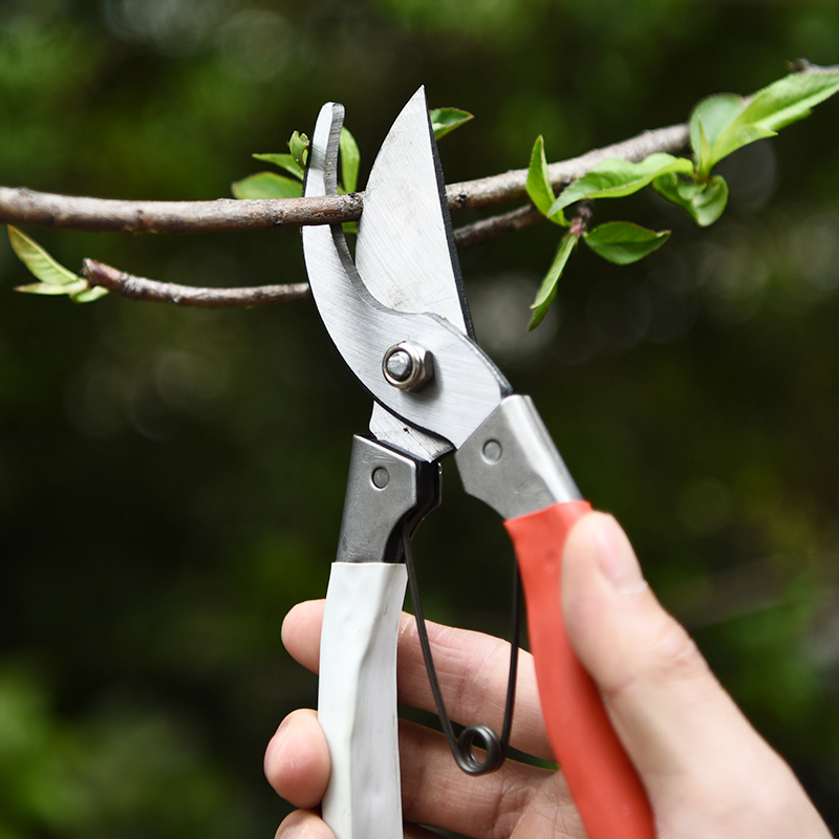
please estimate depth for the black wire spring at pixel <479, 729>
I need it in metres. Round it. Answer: The camera is 0.28 metres from the black wire spring at pixel <479, 729>.
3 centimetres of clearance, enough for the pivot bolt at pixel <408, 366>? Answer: yes
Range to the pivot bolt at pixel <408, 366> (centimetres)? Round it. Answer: Around 26 centimetres.
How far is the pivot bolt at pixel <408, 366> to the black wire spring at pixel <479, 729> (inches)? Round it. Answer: Close to 4 inches.
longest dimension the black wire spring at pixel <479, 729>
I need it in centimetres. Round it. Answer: Looks like 7 centimetres.
